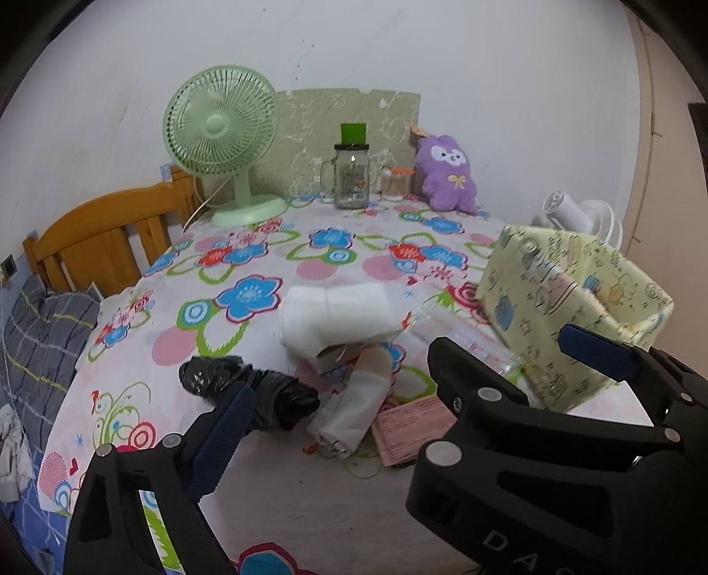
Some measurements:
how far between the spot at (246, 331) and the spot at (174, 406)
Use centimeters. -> 10.3
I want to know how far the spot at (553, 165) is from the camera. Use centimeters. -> 63.2
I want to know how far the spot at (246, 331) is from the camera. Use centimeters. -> 25.1
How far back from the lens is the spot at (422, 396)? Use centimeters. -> 19.7
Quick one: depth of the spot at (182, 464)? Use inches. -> 2.4
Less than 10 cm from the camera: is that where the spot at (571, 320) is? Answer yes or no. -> no
